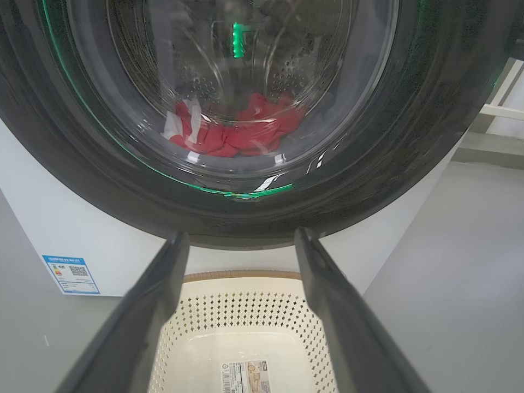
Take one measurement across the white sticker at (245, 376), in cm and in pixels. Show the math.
Physical span ≈ 8.1 cm
Edges: (221, 376), (268, 376)
Span in pixels = 268 − 221 = 47 px
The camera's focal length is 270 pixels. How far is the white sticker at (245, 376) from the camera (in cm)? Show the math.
Depth = focal length × physical span / span in pixels = 270 × 8.1 / 47 = 46.5 cm
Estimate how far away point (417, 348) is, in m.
0.53
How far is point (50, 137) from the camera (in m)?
0.28
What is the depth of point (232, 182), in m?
0.35
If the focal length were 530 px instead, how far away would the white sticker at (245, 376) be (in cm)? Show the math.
Depth = focal length × physical span / span in pixels = 530 × 8.1 / 47 = 91.3 cm
